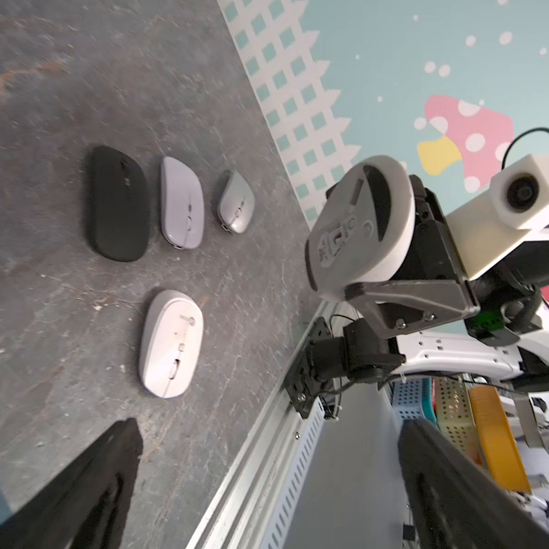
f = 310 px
**Question:** how far do the fingers have to go forward to get to the black mouse near 121,199
Reply in plain English.
**Answer:** Still 8.8 in.

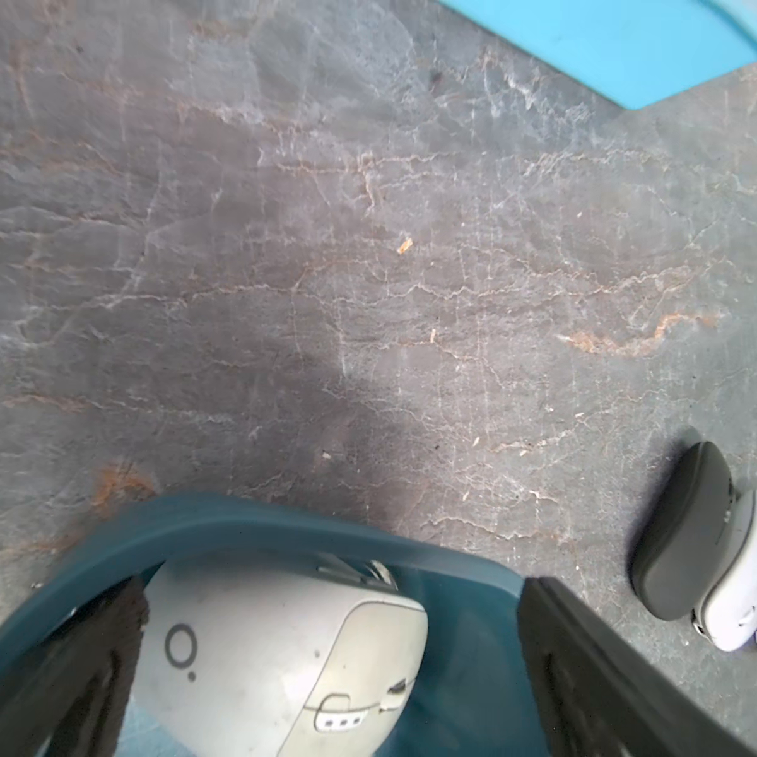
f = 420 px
**Question:** how far do the fingers have to go forward to get to the white mouse near 732,608
Reply in plain English.
**Answer:** Still 4.7 in.

